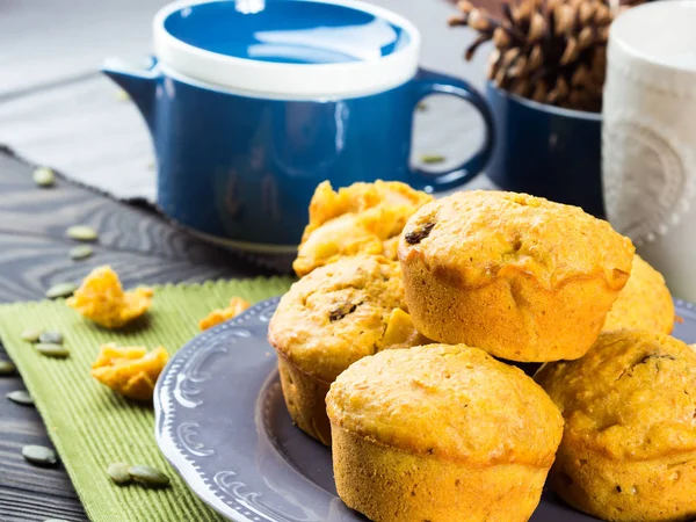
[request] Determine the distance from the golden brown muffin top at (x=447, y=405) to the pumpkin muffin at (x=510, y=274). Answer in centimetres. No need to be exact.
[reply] 5 centimetres
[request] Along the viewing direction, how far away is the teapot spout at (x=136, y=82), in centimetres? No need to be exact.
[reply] 71 centimetres
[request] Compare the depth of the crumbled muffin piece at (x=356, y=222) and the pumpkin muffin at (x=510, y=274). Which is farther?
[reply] The crumbled muffin piece
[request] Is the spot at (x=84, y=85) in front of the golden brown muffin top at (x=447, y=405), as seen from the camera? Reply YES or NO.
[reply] NO
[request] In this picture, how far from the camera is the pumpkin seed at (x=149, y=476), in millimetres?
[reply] 555 millimetres
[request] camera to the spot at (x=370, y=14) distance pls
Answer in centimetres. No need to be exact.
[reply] 73 centimetres
